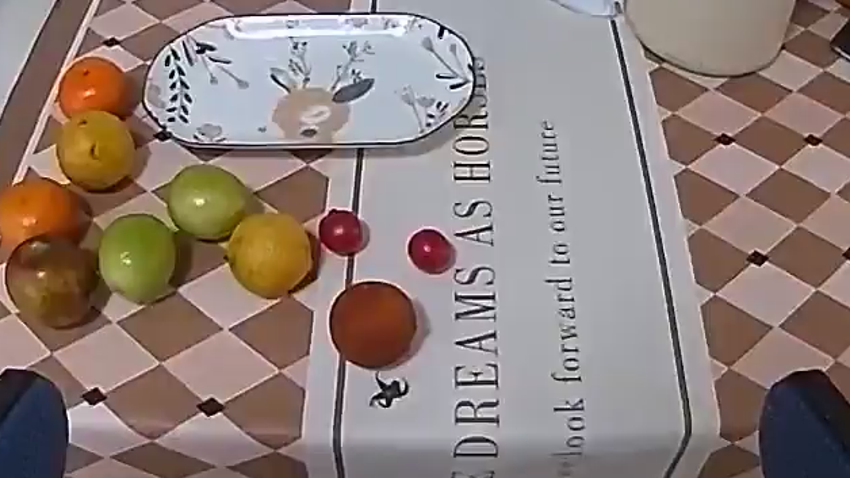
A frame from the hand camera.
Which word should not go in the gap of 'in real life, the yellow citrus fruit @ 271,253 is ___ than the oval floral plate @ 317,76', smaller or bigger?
Bigger.

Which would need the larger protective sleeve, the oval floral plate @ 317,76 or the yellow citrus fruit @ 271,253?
The oval floral plate.

